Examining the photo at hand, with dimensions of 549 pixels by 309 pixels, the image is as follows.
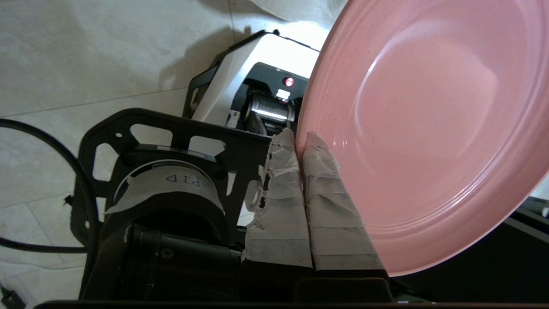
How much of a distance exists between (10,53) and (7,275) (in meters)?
0.999

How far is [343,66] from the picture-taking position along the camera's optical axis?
0.136 m

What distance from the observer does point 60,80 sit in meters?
0.920

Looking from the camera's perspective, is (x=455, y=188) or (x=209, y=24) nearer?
(x=455, y=188)

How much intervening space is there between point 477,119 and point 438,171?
4.1cm

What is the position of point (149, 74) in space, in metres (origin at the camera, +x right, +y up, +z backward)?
(-0.454, 0.291, -0.980)

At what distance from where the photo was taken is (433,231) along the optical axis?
0.661 ft

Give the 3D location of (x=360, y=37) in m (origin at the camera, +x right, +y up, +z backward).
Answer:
(0.039, 0.057, -0.131)

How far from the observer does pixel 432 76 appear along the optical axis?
0.528ft

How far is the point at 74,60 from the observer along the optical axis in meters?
0.904

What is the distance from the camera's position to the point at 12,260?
1.199m

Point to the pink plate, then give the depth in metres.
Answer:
(429, 128), 0.176 metres

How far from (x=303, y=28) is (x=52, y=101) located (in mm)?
920

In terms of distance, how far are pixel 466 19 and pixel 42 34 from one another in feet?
3.713

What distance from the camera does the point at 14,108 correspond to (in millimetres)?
922

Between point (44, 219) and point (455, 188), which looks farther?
point (44, 219)

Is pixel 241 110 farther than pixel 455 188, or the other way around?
pixel 241 110

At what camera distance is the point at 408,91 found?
0.527ft
